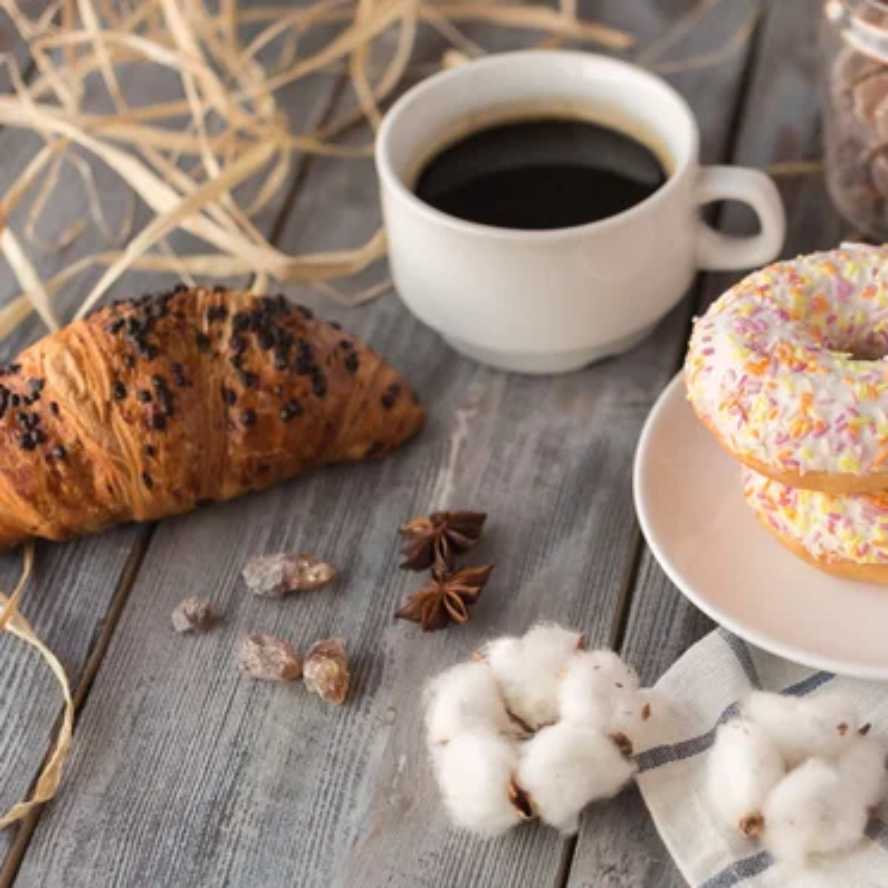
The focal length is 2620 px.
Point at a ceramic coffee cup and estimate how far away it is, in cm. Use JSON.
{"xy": [571, 261], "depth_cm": 71.8}
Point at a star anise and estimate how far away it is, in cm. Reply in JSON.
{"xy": [445, 597], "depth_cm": 67.8}
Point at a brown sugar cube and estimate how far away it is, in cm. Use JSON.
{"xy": [287, 574], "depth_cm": 68.9}
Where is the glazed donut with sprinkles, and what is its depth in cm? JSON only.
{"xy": [862, 366], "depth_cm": 63.6}
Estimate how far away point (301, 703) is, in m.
0.662
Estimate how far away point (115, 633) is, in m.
0.682
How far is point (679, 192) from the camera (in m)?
0.731
